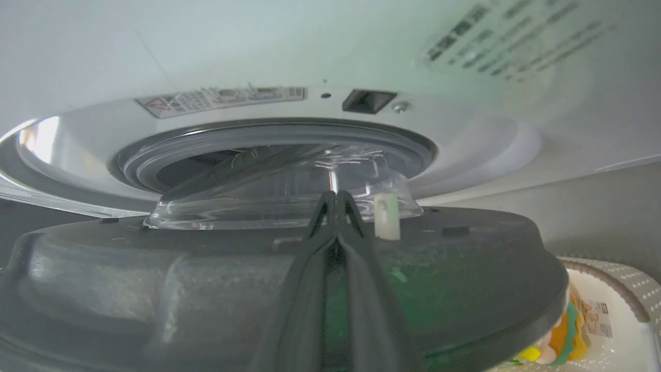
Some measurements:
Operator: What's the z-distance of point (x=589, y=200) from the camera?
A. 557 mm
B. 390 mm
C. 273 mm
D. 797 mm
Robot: B
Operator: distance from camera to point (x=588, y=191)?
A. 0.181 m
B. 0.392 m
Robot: B
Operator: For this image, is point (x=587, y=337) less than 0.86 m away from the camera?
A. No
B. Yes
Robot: B
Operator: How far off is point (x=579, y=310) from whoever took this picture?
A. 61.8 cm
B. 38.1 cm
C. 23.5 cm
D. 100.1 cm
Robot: B
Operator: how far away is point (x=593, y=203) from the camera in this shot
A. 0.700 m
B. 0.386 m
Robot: B
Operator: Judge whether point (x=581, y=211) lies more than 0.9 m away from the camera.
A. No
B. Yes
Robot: A
